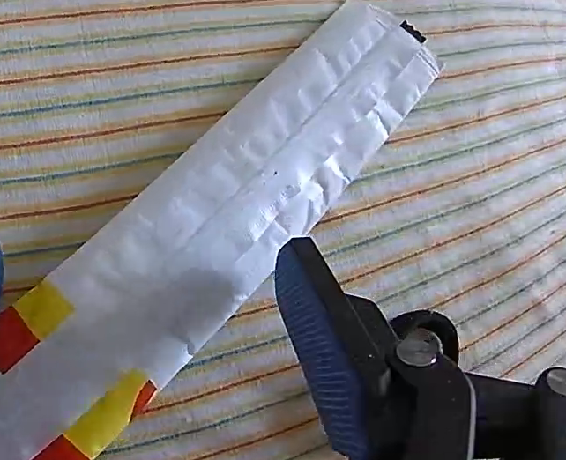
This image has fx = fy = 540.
The estimated depth of the surface at [251, 254] from the camera is 13.5 centimeters.
From where the picture was taken, the surface at [14, 211] is about 12.1 centimeters away.
Between the surface at [420, 12] and the surface at [227, 166], the more distant from the lens is the surface at [420, 12].
Of the surface at [193, 88] and the surface at [37, 172], the one sitting further away is the surface at [193, 88].
The camera is separated from the surface at [217, 209] by 13.2 centimeters.
